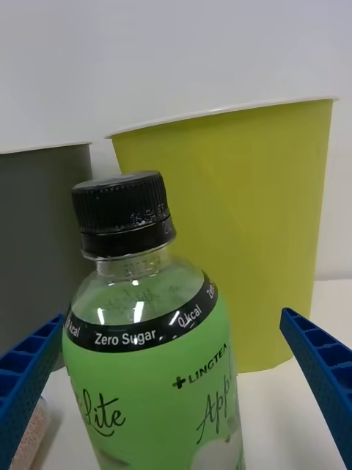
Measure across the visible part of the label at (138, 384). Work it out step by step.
True size ≈ 5.5 cm
Opposite edges: (74, 393), (234, 372)
Size in pixels = √((234 − 74)² + (393 − 372)²) = 161 px
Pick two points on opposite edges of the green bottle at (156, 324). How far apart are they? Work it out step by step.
True size ≈ 5.5 cm
Opposite edges: (63, 336), (226, 316)
Size in pixels = √((226 − 63)² + (336 − 316)²) = 164 px
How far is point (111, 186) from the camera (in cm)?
8.1
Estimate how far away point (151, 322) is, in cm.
8.3
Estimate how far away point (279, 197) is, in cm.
20.9
